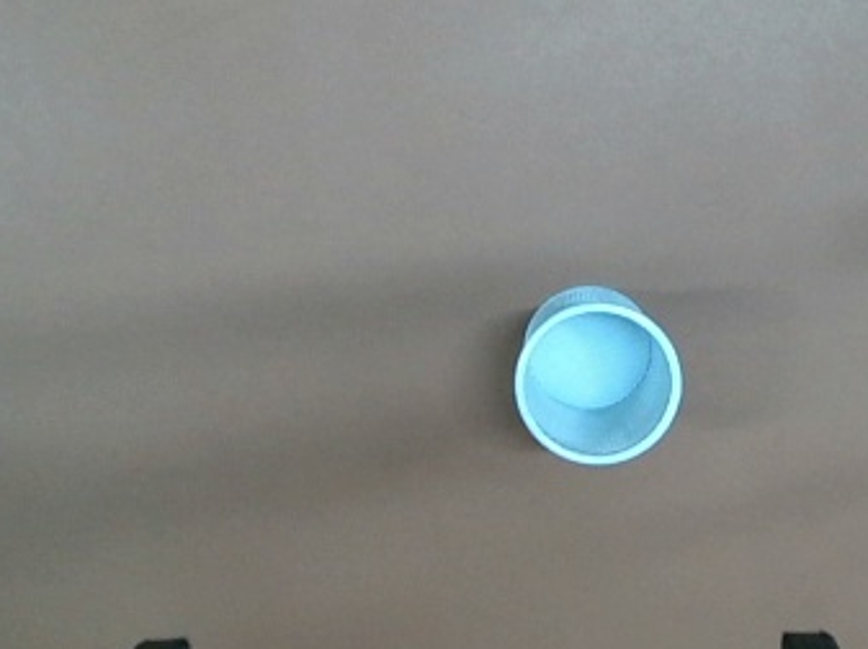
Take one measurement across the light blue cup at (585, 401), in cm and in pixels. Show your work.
Real span: about 9.4 cm
Edges: (559, 455), (635, 303)
Span in pixels = sqrt((635 - 559)^2 + (455 - 303)^2) = 170 px
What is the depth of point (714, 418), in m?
0.638
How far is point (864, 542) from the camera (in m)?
0.651
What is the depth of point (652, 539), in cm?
65.2
